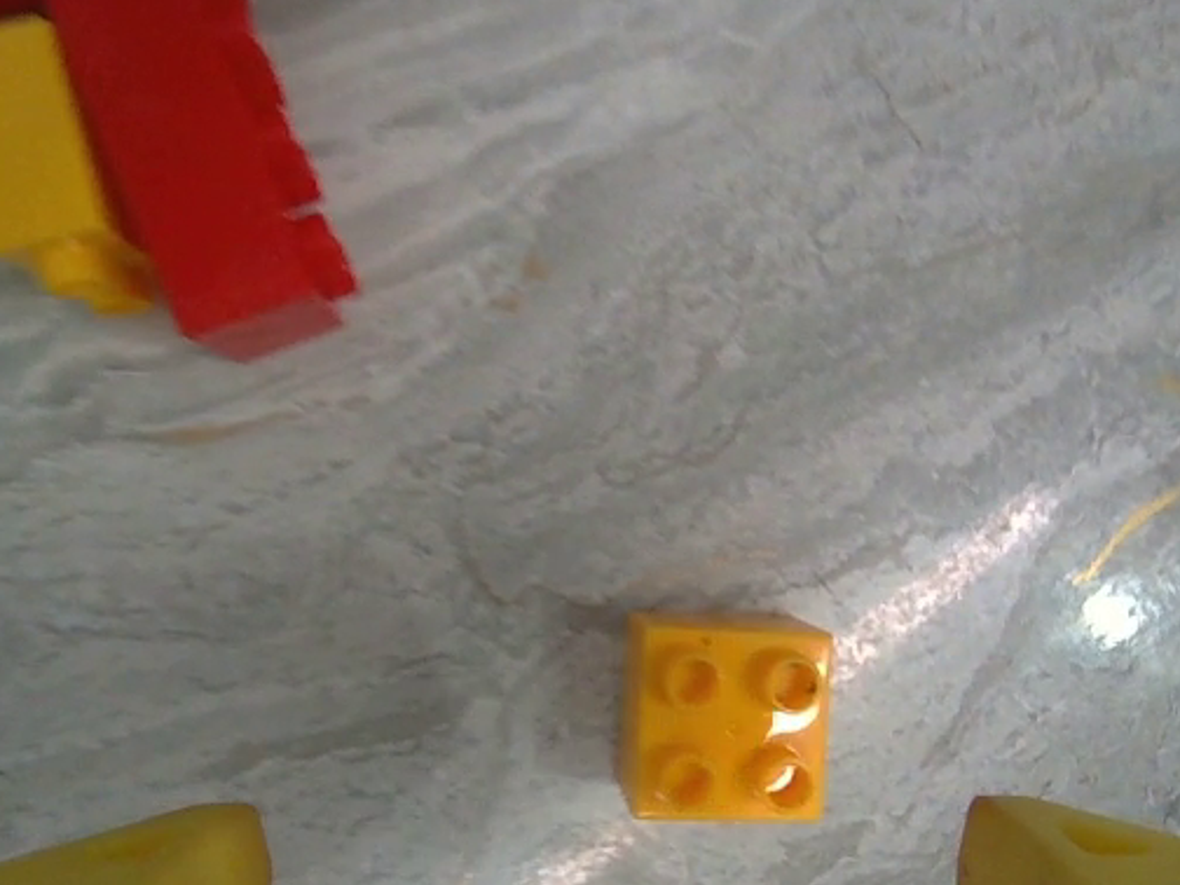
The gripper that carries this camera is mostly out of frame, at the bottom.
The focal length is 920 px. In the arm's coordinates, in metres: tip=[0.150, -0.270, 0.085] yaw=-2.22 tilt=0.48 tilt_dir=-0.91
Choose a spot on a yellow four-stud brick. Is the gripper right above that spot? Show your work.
Yellow four-stud brick: pixel (726, 712)
Where the gripper would land: (556, 710)
Gap right in the image ≈ 0.025 m
Gap up in the image ≈ 0.003 m
Image right, in the arm's axes = (cos(yaw), sin(yaw)) = (cos(-2.22), sin(-2.22)) = (-0.605, -0.797)
Image up, in the arm's axes = (-sin(yaw), cos(yaw)) = (0.797, -0.605)
Move = gap right × image right + gap up × image up = 0.025 × (-0.605, -0.797) + 0.003 × (0.797, -0.605) = (-0.013, -0.022) m
Goal = tip + move = (0.150, -0.270) + (-0.013, -0.022) = (0.137, -0.292) m
Distance to move = √((-0.013)² + (-0.022)²) = 0.026 m
Lined up (within 0.02 m)? 0.026 ≥ 0.02, so no
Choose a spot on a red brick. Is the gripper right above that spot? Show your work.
Red brick: pixel (190, 134)
Where the gripper would land: (556, 710)
Gap right in the image ≈ -0.052 m
Gap up in the image ≈ 0.086 m
Image right, in the arm's axes = (cos(yaw), sin(yaw)) = (cos(-2.22), sin(-2.22)) = (-0.605, -0.797)
Image up, in the arm's axes = (-sin(yaw), cos(yaw)) = (0.797, -0.605)
Move = gap right × image right + gap up × image up = -0.052 × (-0.605, -0.797) + 0.086 × (0.797, -0.605) = (0.100, -0.011) m
Goal = tip + move = (0.150, -0.270) + (0.100, -0.011) = (0.250, -0.281) m
Distance to move = √(0.100² + (-0.011)²) = 0.101 m
Lined up (within 0.02 m)? 0.101 ≥ 0.02, so no
